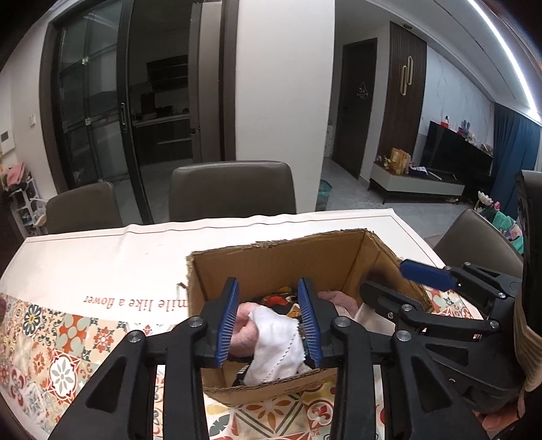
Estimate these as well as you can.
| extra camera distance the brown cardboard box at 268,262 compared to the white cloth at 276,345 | 7.2 cm |
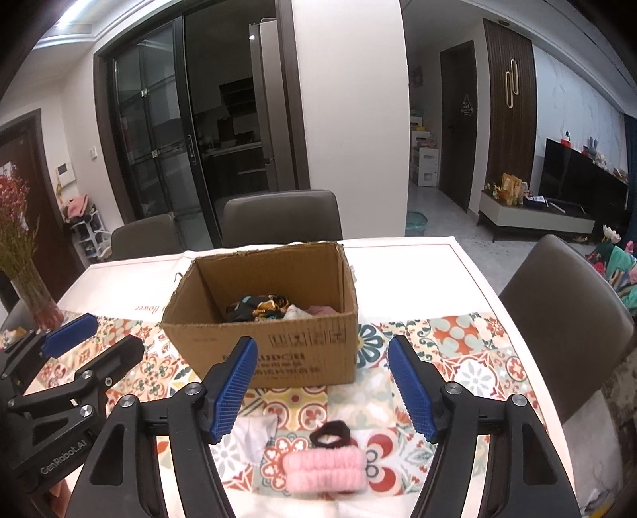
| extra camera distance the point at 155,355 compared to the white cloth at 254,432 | 12.1 cm |
